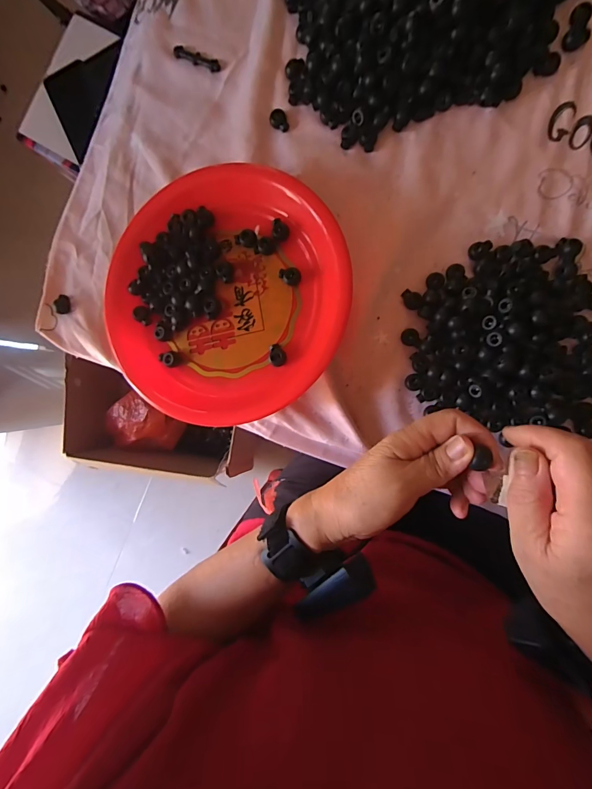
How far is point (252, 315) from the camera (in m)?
0.367
